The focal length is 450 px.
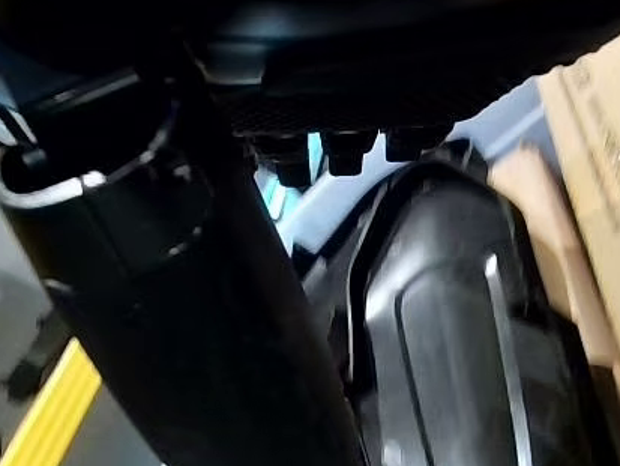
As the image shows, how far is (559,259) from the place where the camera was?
20.4cm

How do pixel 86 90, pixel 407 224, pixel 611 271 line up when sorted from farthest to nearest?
pixel 407 224 > pixel 611 271 > pixel 86 90

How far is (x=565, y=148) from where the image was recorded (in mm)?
233

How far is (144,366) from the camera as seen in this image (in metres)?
0.058

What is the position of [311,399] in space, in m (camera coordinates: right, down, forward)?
(0.000, 0.026, 0.068)

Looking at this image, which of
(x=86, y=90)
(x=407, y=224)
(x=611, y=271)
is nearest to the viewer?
(x=86, y=90)

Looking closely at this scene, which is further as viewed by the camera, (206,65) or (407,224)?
(407,224)

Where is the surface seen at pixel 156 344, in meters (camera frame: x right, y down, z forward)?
(-0.020, 0.014, 0.057)

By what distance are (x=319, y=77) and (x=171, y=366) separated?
4.3cm

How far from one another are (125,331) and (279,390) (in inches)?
0.92

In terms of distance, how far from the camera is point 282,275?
6.5 centimetres

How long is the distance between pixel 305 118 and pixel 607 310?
0.157 metres

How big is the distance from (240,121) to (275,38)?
1.9 cm

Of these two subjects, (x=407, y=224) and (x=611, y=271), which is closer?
(x=611, y=271)

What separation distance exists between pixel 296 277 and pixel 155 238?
2.4 centimetres

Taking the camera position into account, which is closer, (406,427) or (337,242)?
(406,427)

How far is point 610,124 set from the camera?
0.216 meters

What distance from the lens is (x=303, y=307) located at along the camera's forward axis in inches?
2.73

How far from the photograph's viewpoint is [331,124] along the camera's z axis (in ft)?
0.242

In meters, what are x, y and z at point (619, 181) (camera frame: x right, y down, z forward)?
(0.128, -0.021, 0.196)

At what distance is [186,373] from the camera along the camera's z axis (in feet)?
0.195

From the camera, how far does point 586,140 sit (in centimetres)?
22.4
